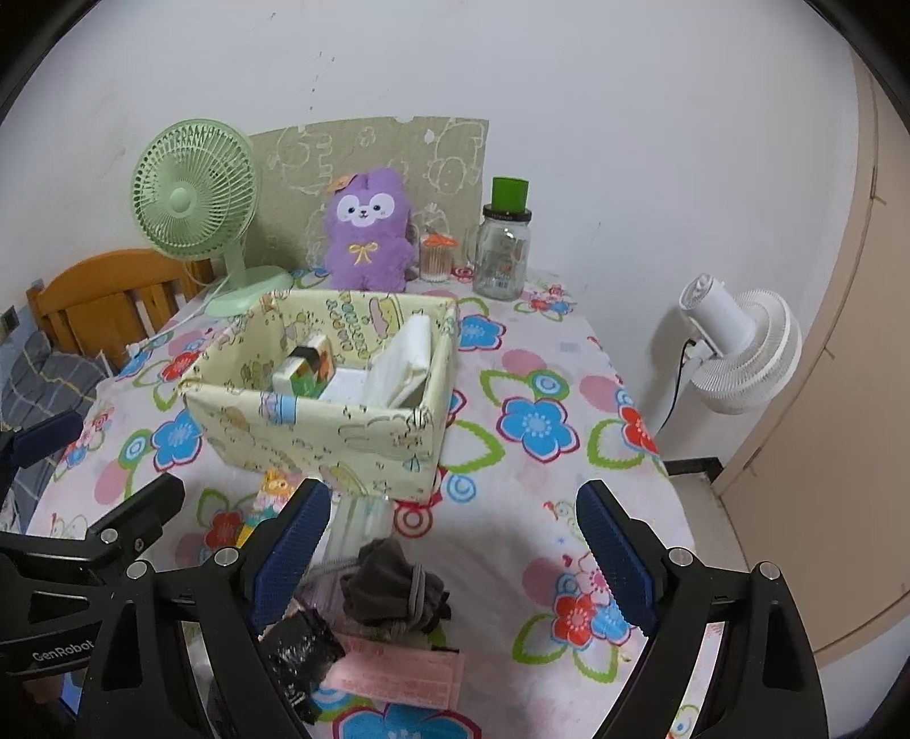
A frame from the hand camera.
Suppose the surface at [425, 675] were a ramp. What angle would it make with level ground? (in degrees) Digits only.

2

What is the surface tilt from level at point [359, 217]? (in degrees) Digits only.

47

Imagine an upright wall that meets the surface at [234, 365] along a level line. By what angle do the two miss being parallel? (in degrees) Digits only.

8

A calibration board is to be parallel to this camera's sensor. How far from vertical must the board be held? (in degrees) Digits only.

38

